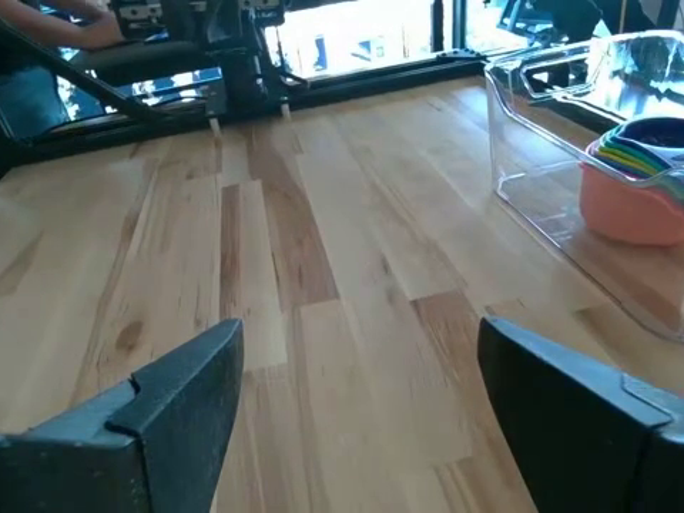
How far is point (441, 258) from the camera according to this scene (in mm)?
359

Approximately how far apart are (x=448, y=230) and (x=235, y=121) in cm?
43.4

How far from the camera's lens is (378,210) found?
431 mm

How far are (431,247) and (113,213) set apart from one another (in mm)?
345

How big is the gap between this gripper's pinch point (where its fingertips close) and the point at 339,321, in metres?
0.207

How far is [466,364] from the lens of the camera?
273 millimetres

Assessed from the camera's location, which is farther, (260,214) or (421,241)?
(260,214)

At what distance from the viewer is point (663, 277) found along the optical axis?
31.4 cm

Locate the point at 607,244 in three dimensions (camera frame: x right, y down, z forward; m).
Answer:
(0.196, -0.009, 0.349)

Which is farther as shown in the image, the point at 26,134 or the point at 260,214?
the point at 26,134

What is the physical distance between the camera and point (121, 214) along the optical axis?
1.598 feet

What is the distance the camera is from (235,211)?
46.2cm

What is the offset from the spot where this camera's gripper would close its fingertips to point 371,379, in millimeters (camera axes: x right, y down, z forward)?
(11, 53, 161)

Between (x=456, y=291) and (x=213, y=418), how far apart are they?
26.5 cm

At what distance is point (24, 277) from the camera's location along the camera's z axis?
0.407 metres

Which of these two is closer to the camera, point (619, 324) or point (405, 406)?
point (405, 406)

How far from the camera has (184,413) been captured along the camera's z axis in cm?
6.9

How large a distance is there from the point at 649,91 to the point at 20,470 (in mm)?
565

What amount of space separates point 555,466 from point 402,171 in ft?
1.408

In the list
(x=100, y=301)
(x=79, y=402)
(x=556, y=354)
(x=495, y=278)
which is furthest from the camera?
(x=100, y=301)

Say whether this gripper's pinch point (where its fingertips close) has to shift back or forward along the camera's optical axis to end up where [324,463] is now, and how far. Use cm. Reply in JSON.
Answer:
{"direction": "forward", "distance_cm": 12.2}

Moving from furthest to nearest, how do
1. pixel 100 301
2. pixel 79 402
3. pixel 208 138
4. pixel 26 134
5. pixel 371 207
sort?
pixel 26 134 > pixel 208 138 > pixel 371 207 > pixel 100 301 > pixel 79 402

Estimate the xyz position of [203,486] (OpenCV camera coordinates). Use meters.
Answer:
(-0.024, 0.040, 0.079)

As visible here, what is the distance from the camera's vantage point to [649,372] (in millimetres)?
255

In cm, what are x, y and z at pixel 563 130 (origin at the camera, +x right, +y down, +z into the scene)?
(24.8, -14.1, 52.6)

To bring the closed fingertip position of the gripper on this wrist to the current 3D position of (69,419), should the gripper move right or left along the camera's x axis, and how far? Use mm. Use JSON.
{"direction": "left", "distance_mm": 41}

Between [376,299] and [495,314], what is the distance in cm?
7.9
